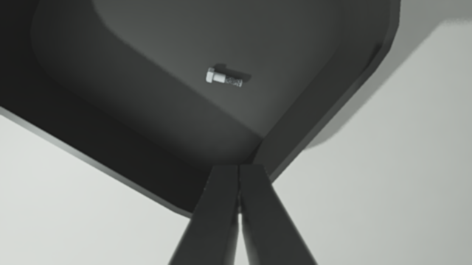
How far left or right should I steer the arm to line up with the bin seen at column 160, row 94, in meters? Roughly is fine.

The left-right offset of the bin seen at column 160, row 94 with respect to the end effector is 0.06 m left.

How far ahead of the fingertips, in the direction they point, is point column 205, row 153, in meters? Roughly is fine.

The forward offset of point column 205, row 153 from the gripper's fingertips along the tool axis is 0.12 m.

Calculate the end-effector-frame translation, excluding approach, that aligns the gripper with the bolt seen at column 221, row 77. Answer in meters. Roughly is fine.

The in-plane displacement between the gripper axis and the bolt seen at column 221, row 77 amounts to 0.01 m left and 0.02 m up.

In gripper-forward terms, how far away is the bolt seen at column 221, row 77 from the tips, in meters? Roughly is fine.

Depth-wise, along the approach, the bolt seen at column 221, row 77 lies in front of the fingers by 0.11 m.

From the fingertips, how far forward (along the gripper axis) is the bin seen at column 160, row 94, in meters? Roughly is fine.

Counting only the direction the gripper points, the bin seen at column 160, row 94 is ahead of the jaw tips by 0.12 m.

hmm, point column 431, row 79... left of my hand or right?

Measured against the claw, point column 431, row 79 lies right.

